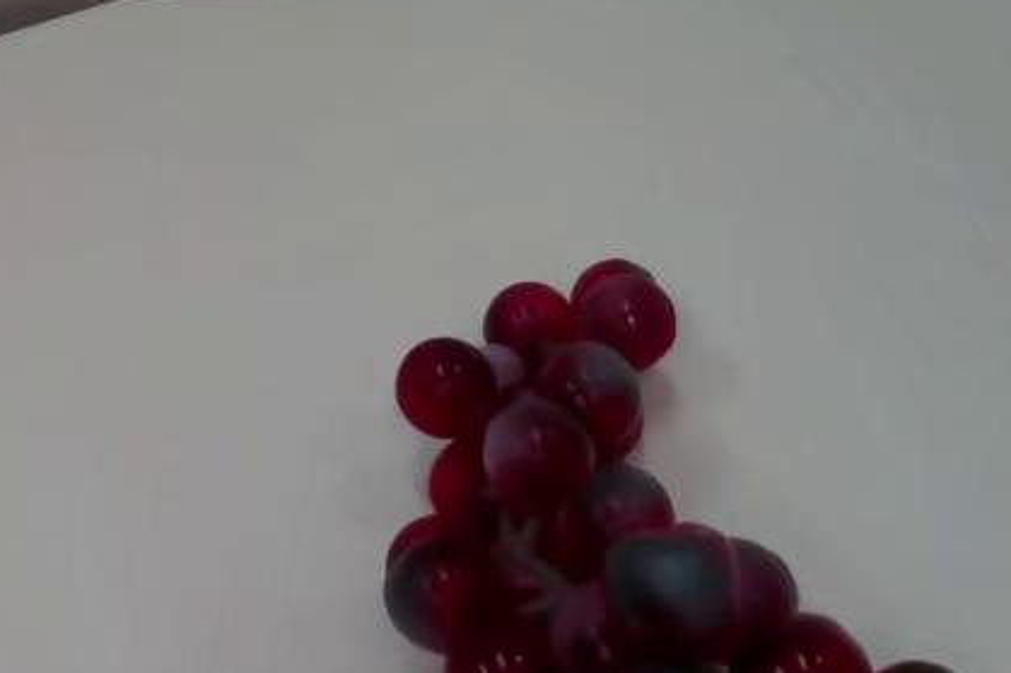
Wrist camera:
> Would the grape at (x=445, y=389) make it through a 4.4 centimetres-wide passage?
yes
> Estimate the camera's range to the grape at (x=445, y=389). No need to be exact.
26 centimetres
